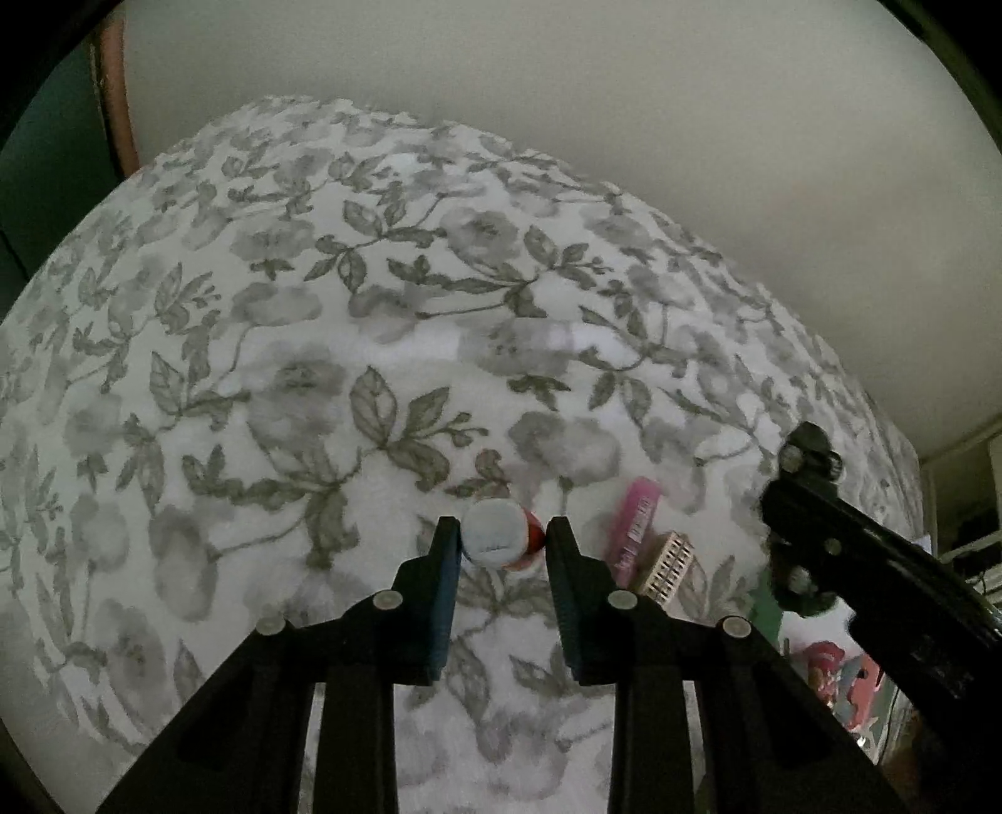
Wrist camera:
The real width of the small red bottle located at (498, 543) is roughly 3 centimetres.
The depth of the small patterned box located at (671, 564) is 19 centimetres.
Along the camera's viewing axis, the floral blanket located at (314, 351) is 20 centimetres out.
